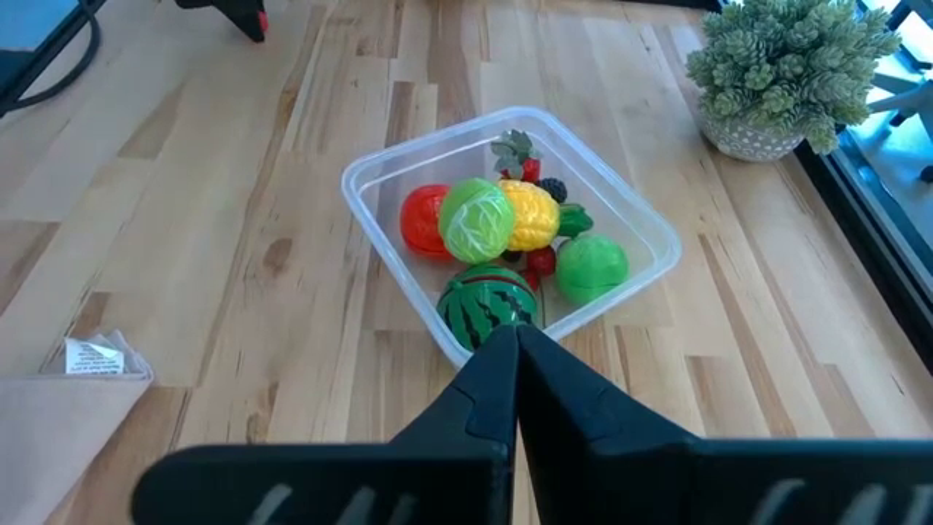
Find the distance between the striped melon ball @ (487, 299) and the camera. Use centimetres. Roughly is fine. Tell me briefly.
In camera coordinates, the striped melon ball @ (487, 299) has a depth of 28 centimetres.
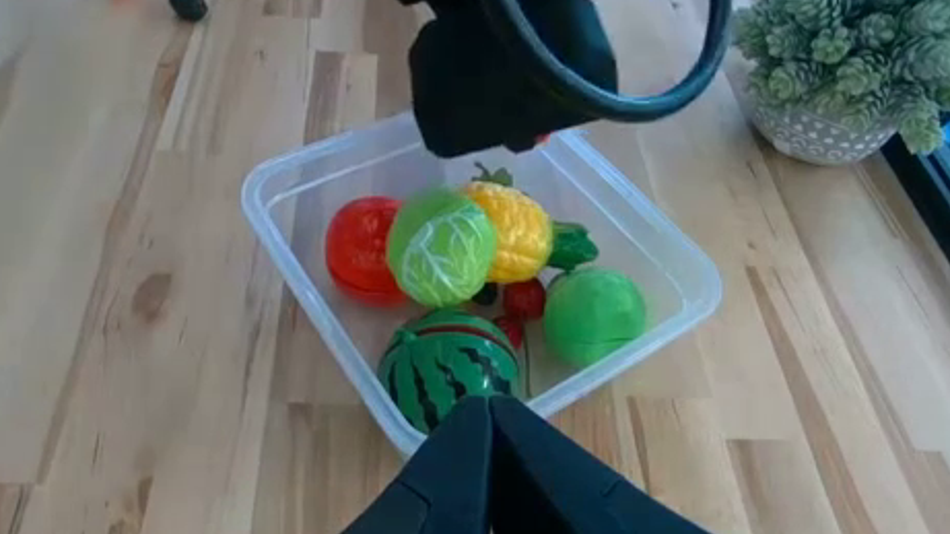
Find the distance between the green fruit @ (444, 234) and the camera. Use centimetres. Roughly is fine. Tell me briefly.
In camera coordinates, the green fruit @ (444, 234) has a depth of 29 centimetres.
